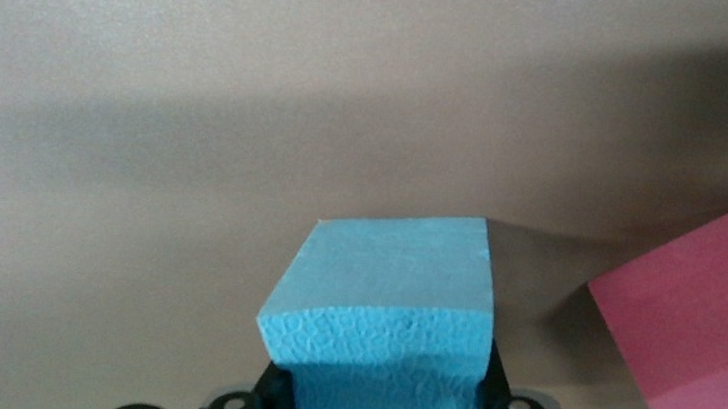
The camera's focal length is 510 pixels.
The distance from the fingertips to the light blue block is 5 cm.
